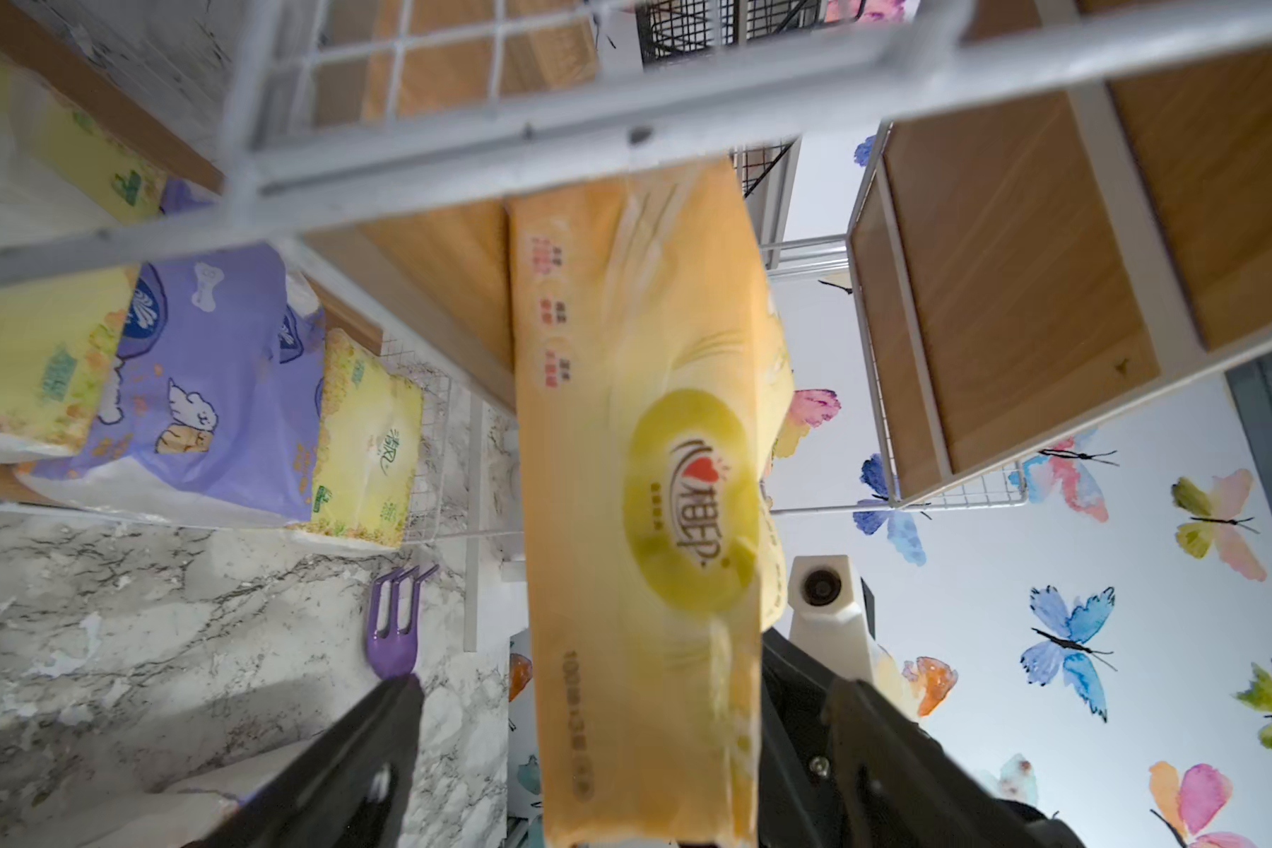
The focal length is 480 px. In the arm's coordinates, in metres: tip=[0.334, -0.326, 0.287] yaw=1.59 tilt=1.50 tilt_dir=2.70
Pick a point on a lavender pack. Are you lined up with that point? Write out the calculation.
Lavender pack: at (219, 396)
Spot straight below the gripper: left of the picture
Error right in the picture ≈ 0.031 m
Error up in the picture ≈ 0.129 m
Picture right, in the arm's axes = (cos(yaw), sin(yaw)) = (cos(1.59), sin(1.59)) = (-0.019, 1.000)
Picture up, in the arm's axes = (-sin(yaw), cos(yaw)) = (-1.000, -0.019)
Move = error right × picture right + error up × picture up = 0.031 × (-0.019, 1.000) + 0.129 × (-1.000, -0.019) = (-0.130, 0.029) m
Goal = tip + move = (0.334, -0.326) + (-0.130, 0.029) = (0.204, -0.297) m
Distance to move = √((-0.130)² + 0.029²) = 0.133 m
Lined up (within 0.02 m)? 0.133 ≥ 0.02, so no
